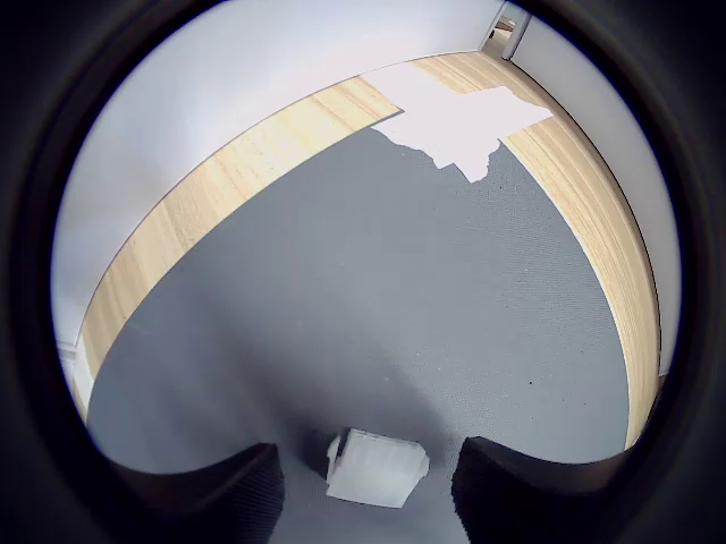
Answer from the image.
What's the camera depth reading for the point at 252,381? 89 millimeters.
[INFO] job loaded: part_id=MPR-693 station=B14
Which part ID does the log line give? MPR-693
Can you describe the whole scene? A round, dark-edged view looks down on a grey surface bordered by light wood grain, with pale walls or panels beyond it. Two dark gripper fingers reach in from the bottom on either side of a small white object. An irregular, flat white patch covers part of the far corner.
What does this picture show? A wrist-camera view shows a small white object between two dark gripper fingers above a grey surface with a light wood-coloured border.
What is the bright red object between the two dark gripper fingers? The object between the fingers is white, not red.
